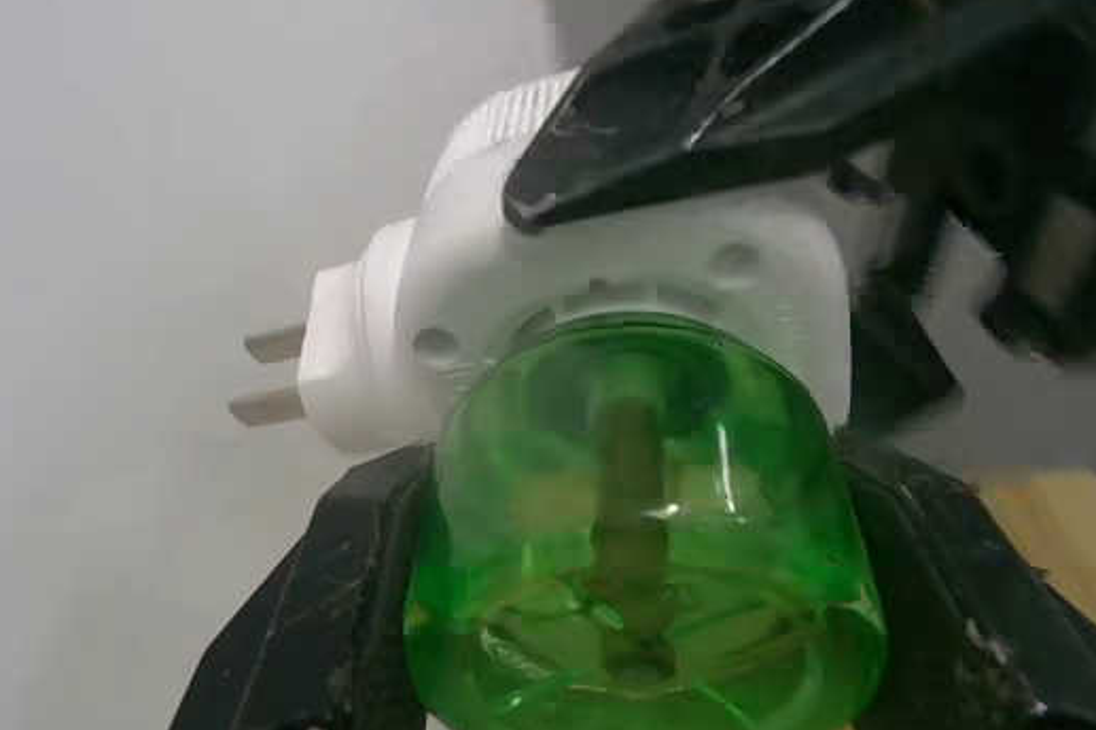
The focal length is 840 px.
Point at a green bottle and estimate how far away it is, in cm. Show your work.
Position in the image: (643, 603)
Edges: (418, 548), (863, 548)
Size in pixels = 863 − 418 = 445 px
Real size ≈ 4.0 cm
Distance = focal length × real size / size in pixels = 840 × 4.0 / 445 = 7.6 cm
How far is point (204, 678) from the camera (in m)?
0.06
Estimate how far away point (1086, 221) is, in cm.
10.4
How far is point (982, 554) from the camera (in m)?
0.07
